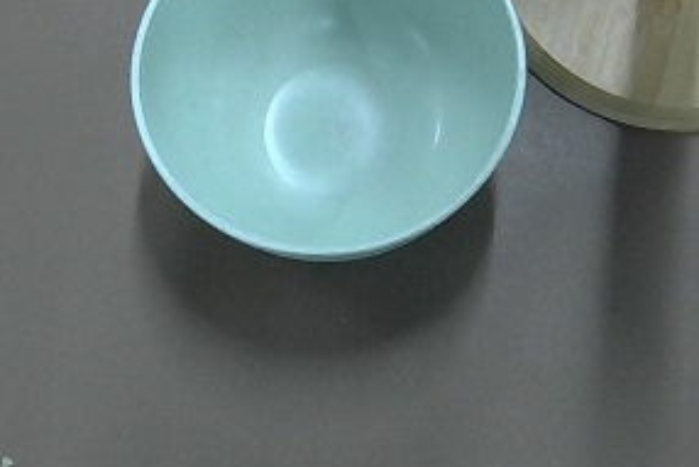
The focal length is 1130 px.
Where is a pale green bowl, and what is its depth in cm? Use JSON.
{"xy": [331, 45], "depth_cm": 42.8}
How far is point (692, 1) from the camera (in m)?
0.425
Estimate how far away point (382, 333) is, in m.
0.414
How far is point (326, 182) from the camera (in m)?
0.419
